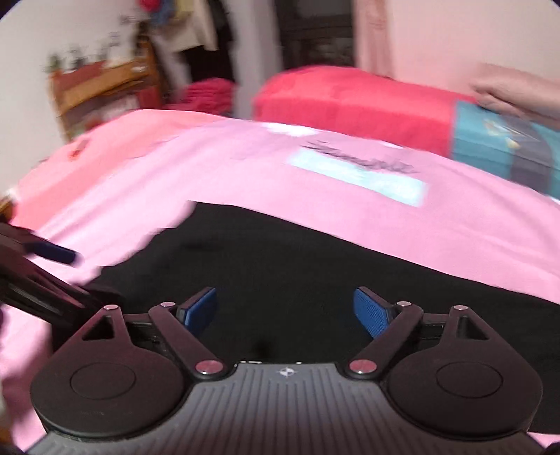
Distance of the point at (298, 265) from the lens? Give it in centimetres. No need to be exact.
roughly 25 cm
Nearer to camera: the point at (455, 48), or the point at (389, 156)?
the point at (389, 156)
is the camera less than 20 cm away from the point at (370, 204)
no
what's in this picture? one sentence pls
A black garment lies spread out on a pink sheet in front of a gripper with blue fingertips, with red and blue-and-tan fabric in the blurry background.
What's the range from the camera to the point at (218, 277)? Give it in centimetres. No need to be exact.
roughly 25 cm
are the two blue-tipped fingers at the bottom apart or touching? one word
Apart
